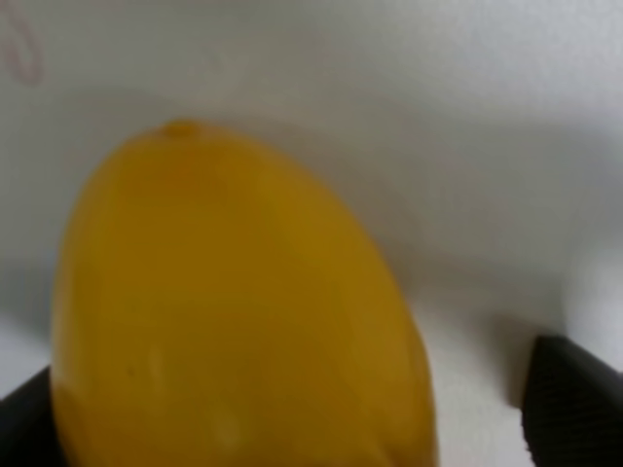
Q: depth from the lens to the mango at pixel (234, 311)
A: roughly 3.2 inches
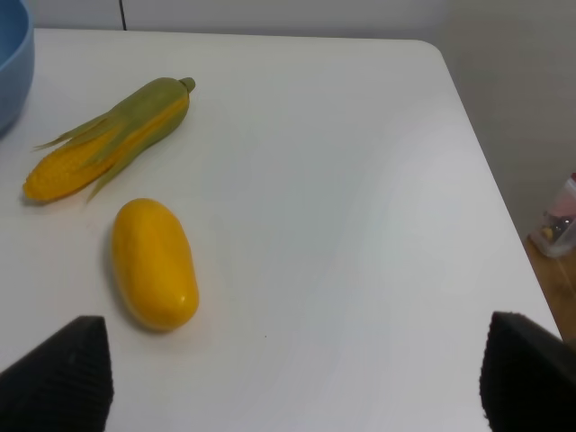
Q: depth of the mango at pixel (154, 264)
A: roughly 15.0 inches
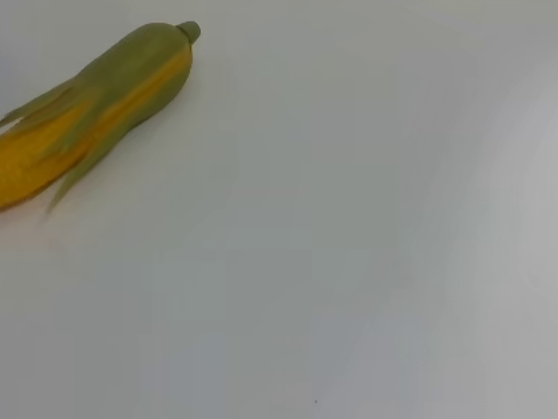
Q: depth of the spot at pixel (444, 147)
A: roughly 19.7 inches
